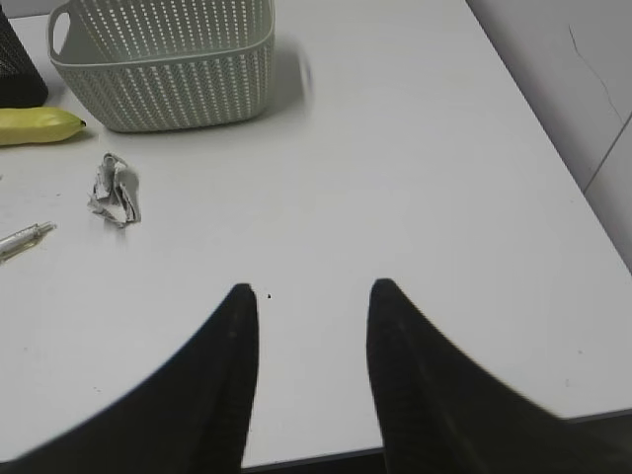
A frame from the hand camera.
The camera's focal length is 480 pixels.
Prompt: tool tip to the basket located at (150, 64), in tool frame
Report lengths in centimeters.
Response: left 13.2 centimetres, up 2.1 centimetres and forward 33.8 centimetres

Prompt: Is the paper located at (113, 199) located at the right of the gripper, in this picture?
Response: no

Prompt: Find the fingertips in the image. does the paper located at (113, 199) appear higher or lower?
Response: higher

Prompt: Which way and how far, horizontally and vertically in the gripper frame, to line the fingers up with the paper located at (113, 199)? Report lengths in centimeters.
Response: left 17.2 centimetres and down 9.0 centimetres

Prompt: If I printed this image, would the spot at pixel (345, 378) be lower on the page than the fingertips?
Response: yes

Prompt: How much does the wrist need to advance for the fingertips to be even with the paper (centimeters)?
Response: 30.6 centimetres

